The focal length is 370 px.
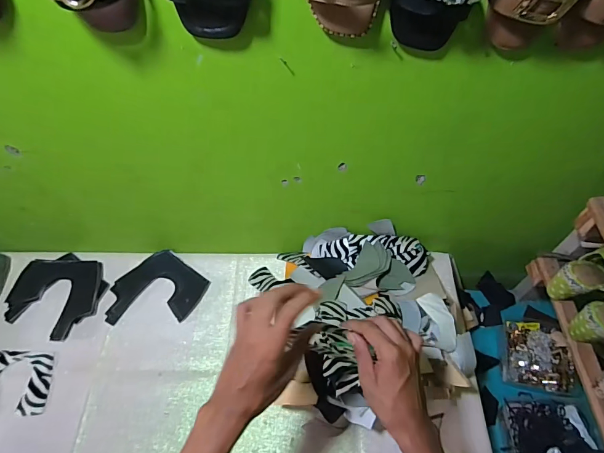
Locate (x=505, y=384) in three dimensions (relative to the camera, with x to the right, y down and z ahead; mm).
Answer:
(470, 364, 813)

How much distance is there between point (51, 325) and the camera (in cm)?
83.9

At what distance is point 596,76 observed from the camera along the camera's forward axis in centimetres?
49.7

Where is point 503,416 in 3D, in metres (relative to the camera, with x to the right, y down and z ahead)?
(0.436, 0.410, 0.761)

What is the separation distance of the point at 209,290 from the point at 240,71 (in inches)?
20.60

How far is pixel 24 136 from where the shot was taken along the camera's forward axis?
0.64 m

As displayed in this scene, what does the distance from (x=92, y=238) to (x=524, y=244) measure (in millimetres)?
1049

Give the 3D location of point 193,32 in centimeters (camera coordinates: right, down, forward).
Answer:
(-12.8, -23.2, 45.1)

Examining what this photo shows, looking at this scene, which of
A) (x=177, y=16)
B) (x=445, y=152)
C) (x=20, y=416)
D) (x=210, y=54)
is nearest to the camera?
(x=177, y=16)

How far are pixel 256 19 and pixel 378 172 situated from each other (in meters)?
0.35

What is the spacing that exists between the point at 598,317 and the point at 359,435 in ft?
1.55

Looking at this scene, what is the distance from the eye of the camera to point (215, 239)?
902mm

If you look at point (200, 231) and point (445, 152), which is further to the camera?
point (200, 231)

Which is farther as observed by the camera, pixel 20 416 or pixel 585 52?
pixel 20 416

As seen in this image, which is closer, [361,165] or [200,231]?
[361,165]

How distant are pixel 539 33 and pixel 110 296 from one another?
93.2 cm

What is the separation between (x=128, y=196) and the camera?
2.492ft

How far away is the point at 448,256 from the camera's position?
34.73 inches

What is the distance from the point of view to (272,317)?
15.07 inches

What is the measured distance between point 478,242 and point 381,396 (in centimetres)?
73.2

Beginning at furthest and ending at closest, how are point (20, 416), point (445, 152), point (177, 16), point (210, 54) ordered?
point (20, 416) → point (445, 152) → point (210, 54) → point (177, 16)

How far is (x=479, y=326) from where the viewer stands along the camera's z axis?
0.91m

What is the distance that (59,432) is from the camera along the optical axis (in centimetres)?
72.3
